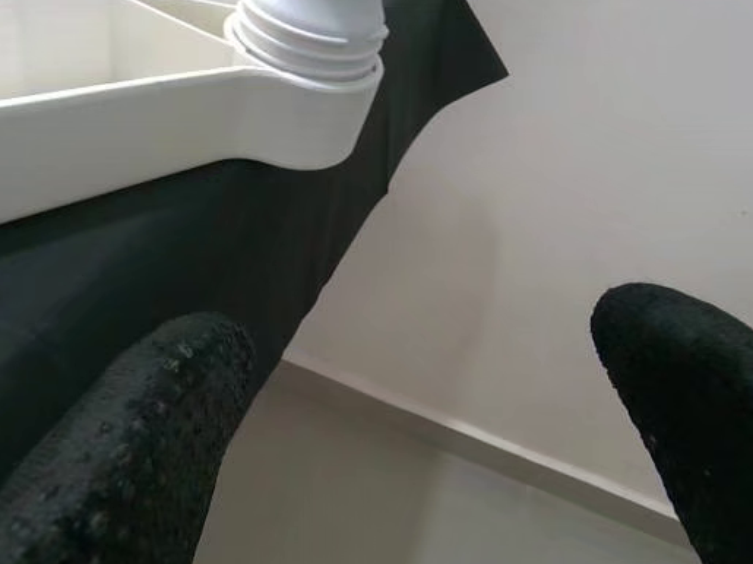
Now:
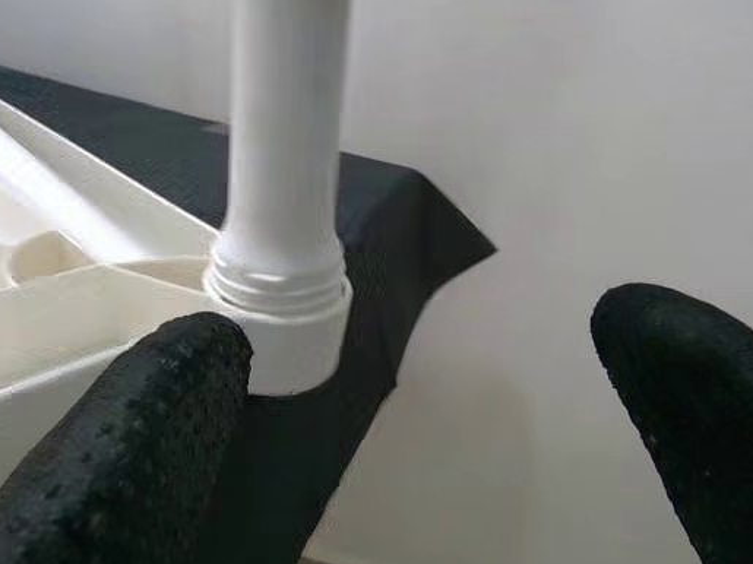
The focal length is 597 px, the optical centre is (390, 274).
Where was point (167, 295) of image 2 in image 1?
[184, 38]
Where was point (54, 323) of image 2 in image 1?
[60, 43]
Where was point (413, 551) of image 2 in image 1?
[369, 358]
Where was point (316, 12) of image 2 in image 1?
out of view
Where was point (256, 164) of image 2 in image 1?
out of view
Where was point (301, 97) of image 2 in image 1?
out of view
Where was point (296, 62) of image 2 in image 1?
out of view
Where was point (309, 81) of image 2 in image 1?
out of view
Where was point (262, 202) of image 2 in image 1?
out of view
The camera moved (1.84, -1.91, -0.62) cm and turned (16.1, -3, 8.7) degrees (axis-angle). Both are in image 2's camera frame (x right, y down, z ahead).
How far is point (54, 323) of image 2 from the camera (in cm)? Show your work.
In image 1: (60, 43)
Lens distortion: small
Corrected for the turn = (60, 43) rotated by (-16.1, 3, -8.7) degrees = (99, 269)
Shift in y = 269 - 323 = -54 px
Pixels from centre = 269 - 274 = -5 px
Depth = (focal length * move down - pixels from centre * move ahead) / shift = (597 * (-1.91) - (-5) * (-0.62)) / (-54) = (-1140.27 - 3.1) / (-54) = -1143.37 / (-54) = 21.2 cm
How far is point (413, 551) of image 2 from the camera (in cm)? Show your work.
In image 1: (369, 358)
Lens distortion: small
Corrected for the turn = (369, 358) rotated by (-16.1, 3, -8.7) degrees = (427, 541)
Shift in x = 427 - 413 = 14 px
Pixels from centre = 427 - 390 = 37 px
Depth = (focal length * move right - pixels from centre * move ahead) / shift = (597 * 1.84 - 37 * (-0.62)) / 14 = (1098.48 - (-22.94)) / 14 = 1121.42 / 14 = 80.1 cm
